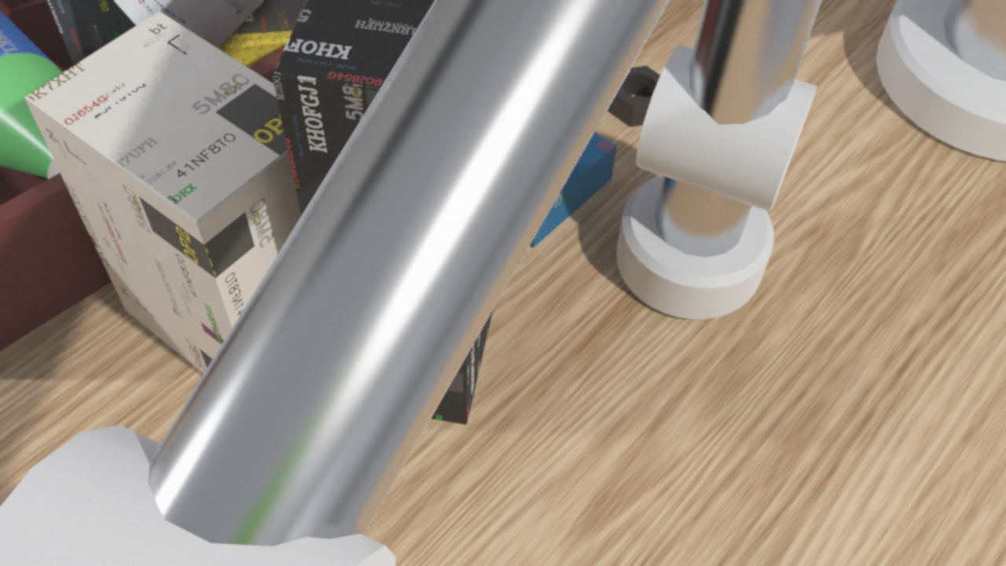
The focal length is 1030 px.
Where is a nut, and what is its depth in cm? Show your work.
Location: (633, 104)
Edges: (622, 121), (652, 69)
Size in pixels = √((652 - 622)² + (121 - 69)²) = 60 px
Physical size ≈ 3.7 cm
Distance from the camera = focal length · physical size / size in pixels = 1030 · 3.7 / 60 = 63.5 cm
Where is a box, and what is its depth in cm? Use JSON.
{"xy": [174, 177], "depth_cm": 38.5}
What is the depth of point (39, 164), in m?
0.536
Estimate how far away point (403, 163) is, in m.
0.204
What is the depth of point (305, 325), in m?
0.198
